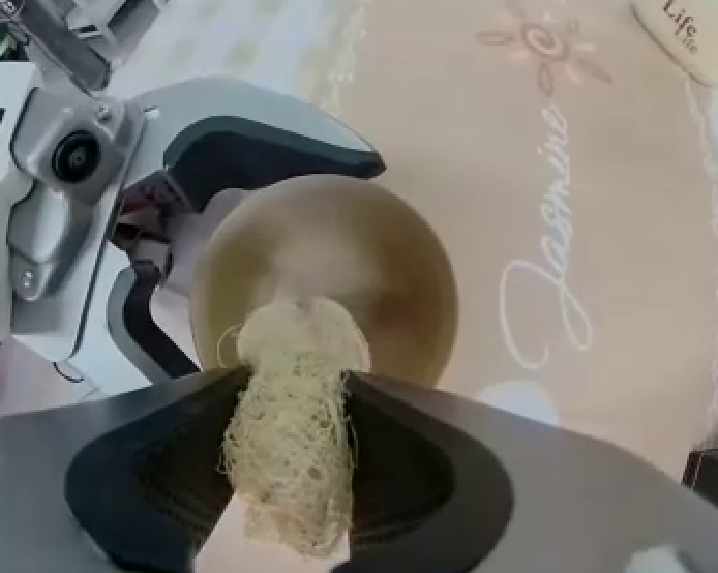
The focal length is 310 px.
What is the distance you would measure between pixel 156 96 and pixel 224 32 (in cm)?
19.7

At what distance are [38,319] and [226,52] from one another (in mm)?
255

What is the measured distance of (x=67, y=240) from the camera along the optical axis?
76 millimetres

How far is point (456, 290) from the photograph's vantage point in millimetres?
129

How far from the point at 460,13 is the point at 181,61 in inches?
10.11

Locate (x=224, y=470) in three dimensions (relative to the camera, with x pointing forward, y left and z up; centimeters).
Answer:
(9.4, 4.2, -6.3)

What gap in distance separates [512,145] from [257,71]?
199 mm

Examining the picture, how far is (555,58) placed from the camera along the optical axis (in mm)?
194

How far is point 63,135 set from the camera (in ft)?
0.199

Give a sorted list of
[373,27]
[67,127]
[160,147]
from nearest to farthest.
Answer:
[67,127]
[160,147]
[373,27]

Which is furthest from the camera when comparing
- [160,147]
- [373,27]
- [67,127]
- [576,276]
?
[373,27]

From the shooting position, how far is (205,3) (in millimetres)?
219

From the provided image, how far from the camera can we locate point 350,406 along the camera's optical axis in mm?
105

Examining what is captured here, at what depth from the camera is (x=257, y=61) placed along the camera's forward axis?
20.5 centimetres

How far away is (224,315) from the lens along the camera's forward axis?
5.70 inches

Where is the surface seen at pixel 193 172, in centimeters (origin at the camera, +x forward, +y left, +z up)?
(12.2, 7.4, 5.0)

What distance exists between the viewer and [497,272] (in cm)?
17.8

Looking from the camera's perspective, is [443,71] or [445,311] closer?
[445,311]

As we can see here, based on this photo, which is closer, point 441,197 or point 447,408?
point 447,408

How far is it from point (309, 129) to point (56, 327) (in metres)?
0.129

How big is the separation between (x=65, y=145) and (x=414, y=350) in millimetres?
149

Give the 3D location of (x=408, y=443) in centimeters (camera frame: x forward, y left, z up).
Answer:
(8.2, -1.4, -4.1)

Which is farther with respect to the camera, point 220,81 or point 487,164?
point 487,164
